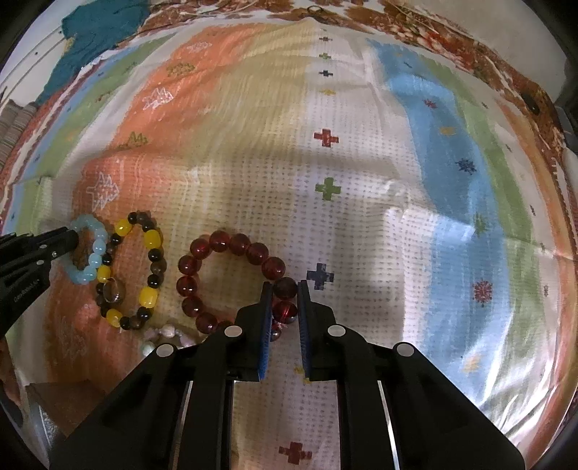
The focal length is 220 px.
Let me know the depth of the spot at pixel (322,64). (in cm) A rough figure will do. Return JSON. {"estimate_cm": 21}
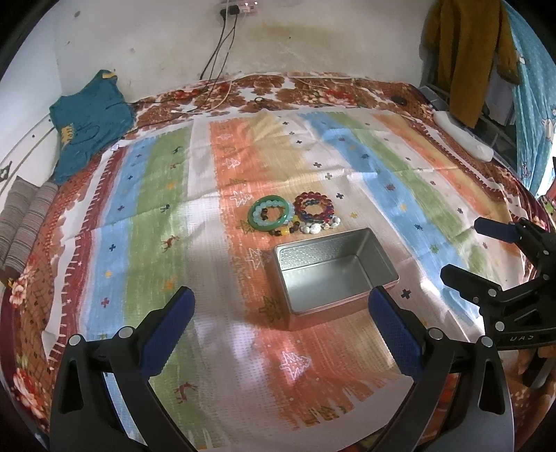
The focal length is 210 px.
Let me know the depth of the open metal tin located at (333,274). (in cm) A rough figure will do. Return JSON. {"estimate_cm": 30}
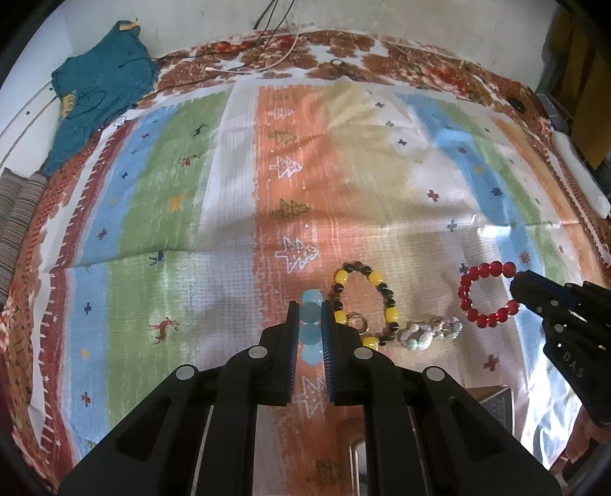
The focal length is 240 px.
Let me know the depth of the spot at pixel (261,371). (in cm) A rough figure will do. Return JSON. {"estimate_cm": 7}
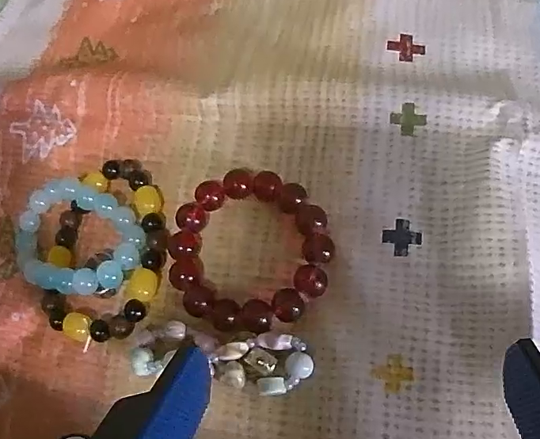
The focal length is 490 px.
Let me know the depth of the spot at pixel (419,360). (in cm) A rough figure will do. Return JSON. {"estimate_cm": 17}
